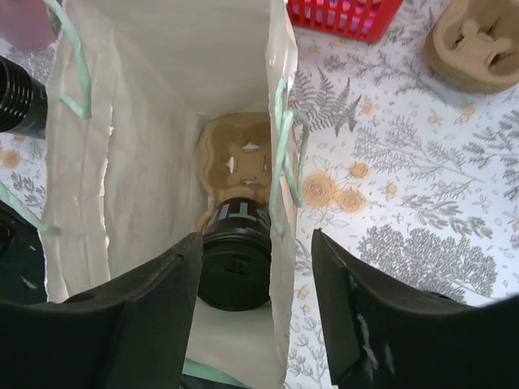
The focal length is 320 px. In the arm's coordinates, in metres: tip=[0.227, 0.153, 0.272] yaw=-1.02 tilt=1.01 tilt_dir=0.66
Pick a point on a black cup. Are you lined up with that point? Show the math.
Black cup: pixel (22, 95)
Where the gripper would land if lowered straight down: (295, 238)
Gap right in the picture: about -0.302 m
Gap up in the picture: about 0.163 m
Picture right, in the arm's axes = (cos(yaw), sin(yaw)) = (cos(-1.02), sin(-1.02)) = (0.523, -0.852)
Picture up, in the arm's axes = (-sin(yaw), cos(yaw)) = (0.852, 0.523)
Move = gap right * picture right + gap up * picture up = -0.302 * (0.523, -0.852) + 0.163 * (0.852, 0.523) = (-0.019, 0.343) m
Goal = tip + move = (0.227, 0.153) + (-0.019, 0.343) = (0.208, 0.496) m
Distance to move = sqrt((-0.019)^2 + 0.343^2) = 0.344 m
Lined up (within 0.02 m)? 0.344 >= 0.02, so no
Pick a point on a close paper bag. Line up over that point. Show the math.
Close paper bag: pixel (175, 65)
Where the gripper would land if lowered straight down: (295, 238)
Gap right in the picture: about -0.082 m
Gap up in the picture: about 0.141 m
Picture right, in the arm's axes = (cos(yaw), sin(yaw)) = (cos(-1.02), sin(-1.02)) = (0.523, -0.852)
Picture up, in the arm's axes = (-sin(yaw), cos(yaw)) = (0.852, 0.523)
Move = gap right * picture right + gap up * picture up = -0.082 * (0.523, -0.852) + 0.141 * (0.852, 0.523) = (0.077, 0.144) m
Goal = tip + move = (0.227, 0.153) + (0.077, 0.144) = (0.304, 0.297) m
Distance to move = sqrt(0.077^2 + 0.144^2) = 0.163 m
Lined up already (within 0.02 m)? 0.163 >= 0.02, so no
